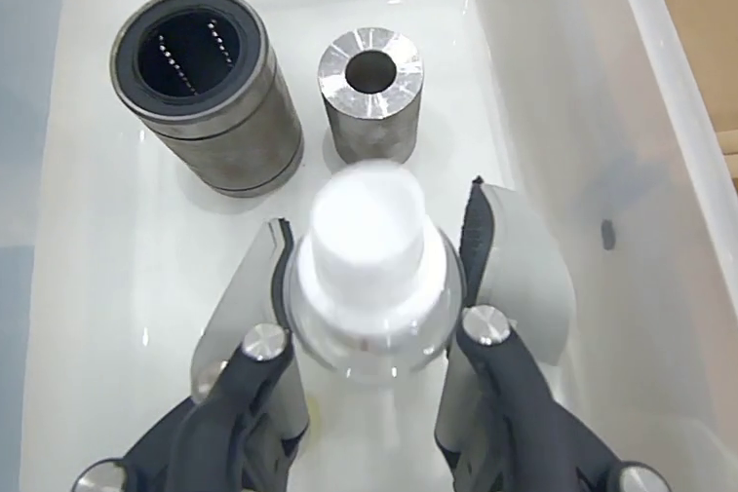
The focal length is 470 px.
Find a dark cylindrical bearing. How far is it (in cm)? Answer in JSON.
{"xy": [195, 64], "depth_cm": 17.5}
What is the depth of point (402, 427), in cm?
17.9
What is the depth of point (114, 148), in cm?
21.2
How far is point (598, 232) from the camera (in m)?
0.152
